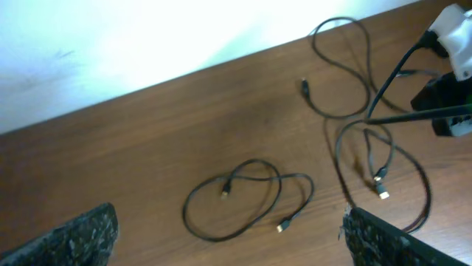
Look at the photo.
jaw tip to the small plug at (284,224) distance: 41.2 cm.
